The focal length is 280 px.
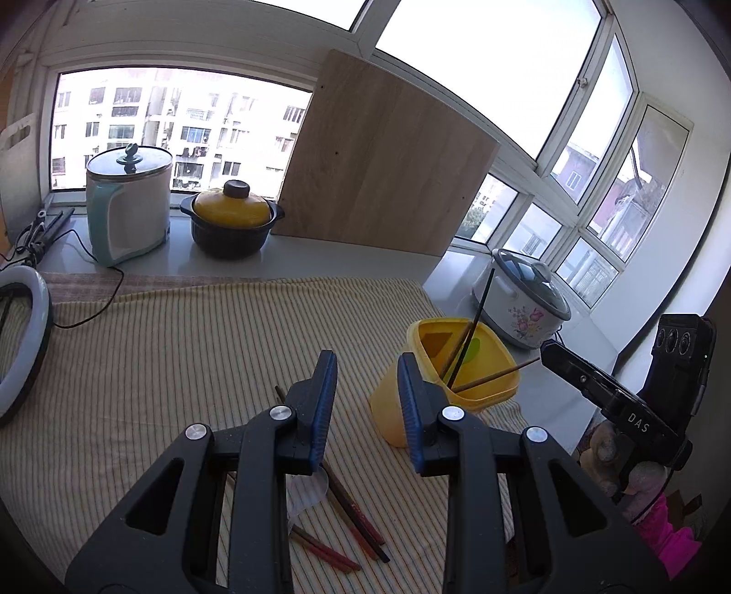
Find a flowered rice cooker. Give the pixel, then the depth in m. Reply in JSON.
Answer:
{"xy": [525, 301], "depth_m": 0.564}

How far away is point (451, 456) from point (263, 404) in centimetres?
28.4

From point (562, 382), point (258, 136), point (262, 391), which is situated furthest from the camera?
point (562, 382)

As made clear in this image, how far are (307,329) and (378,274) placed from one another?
268mm

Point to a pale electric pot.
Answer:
[128, 205]

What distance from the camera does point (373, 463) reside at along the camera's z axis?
0.945 ft

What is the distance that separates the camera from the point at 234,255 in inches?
18.20

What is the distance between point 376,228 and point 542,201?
0.935m

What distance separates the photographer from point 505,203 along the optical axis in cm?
107.1

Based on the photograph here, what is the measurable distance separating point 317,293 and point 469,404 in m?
0.329

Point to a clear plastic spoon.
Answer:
[306,493]

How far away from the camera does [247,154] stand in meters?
0.545

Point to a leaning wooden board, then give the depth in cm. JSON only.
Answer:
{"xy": [384, 155], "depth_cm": 58.0}

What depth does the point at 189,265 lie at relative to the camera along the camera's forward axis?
41.0cm

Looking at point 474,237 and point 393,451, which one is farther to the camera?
point 474,237

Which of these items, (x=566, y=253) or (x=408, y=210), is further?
(x=566, y=253)

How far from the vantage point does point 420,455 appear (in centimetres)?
6.7

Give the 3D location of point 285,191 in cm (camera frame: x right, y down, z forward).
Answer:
(-16.5, -20.1, 53.9)

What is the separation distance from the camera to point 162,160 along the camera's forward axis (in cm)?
33.7

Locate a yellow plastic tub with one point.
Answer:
[462,374]

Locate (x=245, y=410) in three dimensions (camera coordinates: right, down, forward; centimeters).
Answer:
(-13.6, 13.7, 27.7)

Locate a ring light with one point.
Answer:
(18, 338)

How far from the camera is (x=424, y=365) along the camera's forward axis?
25.2 cm
